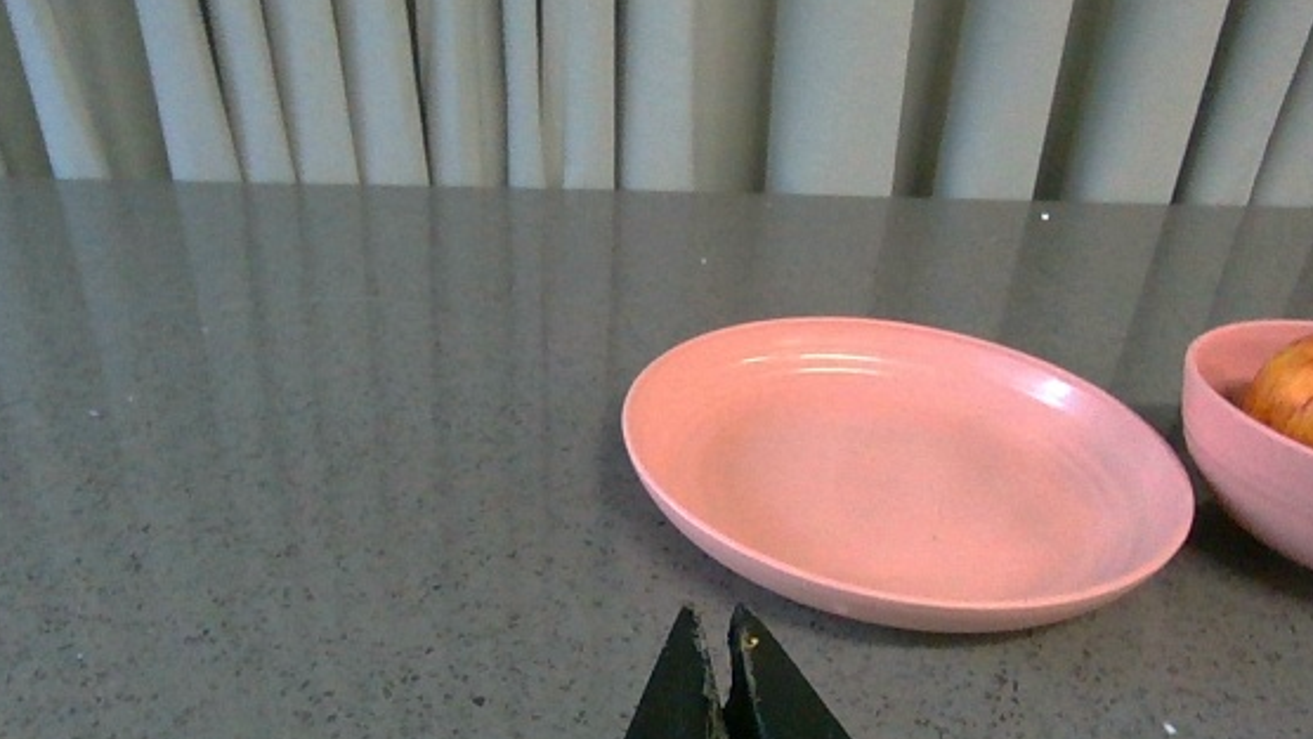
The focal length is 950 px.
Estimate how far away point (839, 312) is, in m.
0.514
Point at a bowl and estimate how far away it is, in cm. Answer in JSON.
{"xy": [1302, 499], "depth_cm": 28.0}
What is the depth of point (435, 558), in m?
0.311
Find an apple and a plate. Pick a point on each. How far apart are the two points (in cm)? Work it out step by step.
Apple: at (1307, 393), depth ≈ 31.0 cm
Plate: at (898, 475), depth ≈ 35.3 cm
Offset across the image ≈ 12.7 cm
Depth offset = 35.3 - 31.0 = 4.3 cm
Total distance = √(offset across the image² + depth offset²) = √(12.7² + 4.3²) = 13.4 cm
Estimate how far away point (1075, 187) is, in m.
0.727
